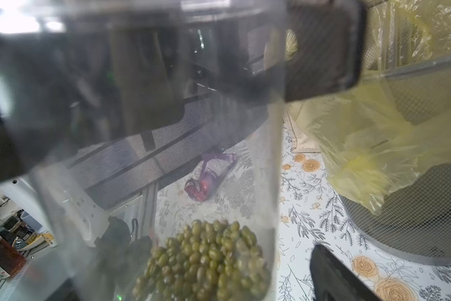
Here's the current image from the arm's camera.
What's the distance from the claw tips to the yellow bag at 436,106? 8.0 in
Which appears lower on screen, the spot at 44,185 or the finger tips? the finger tips
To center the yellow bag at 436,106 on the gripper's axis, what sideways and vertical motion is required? right: 6.9 in and up: 0.9 in
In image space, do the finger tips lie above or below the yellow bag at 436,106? below
